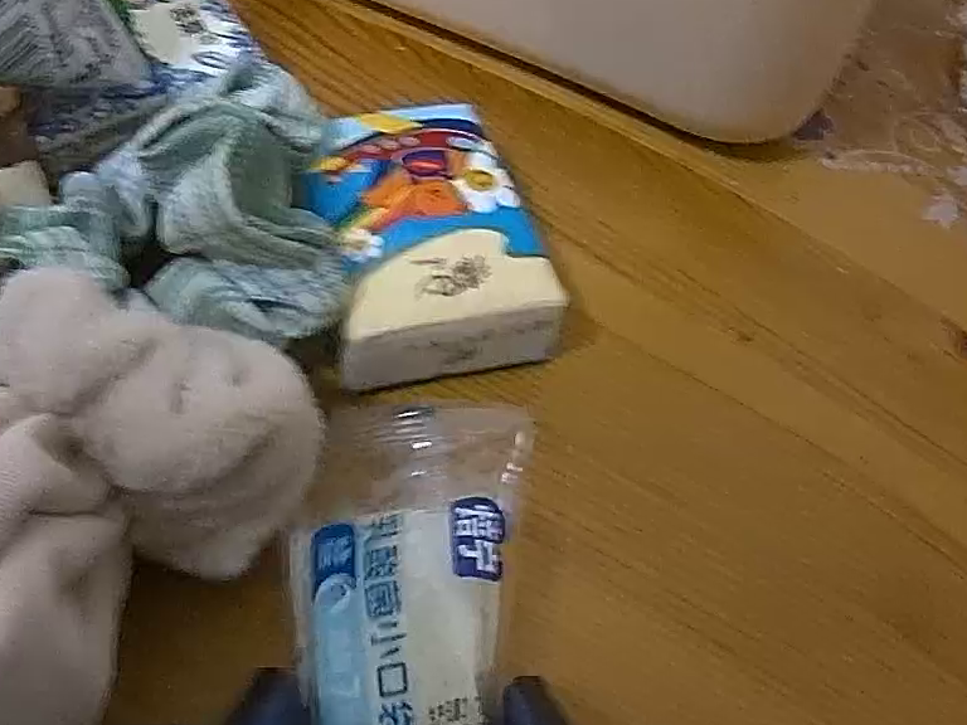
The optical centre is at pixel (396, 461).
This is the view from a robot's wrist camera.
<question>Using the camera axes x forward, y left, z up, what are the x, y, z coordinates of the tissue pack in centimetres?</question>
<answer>(17.9, -0.7, 4.2)</answer>
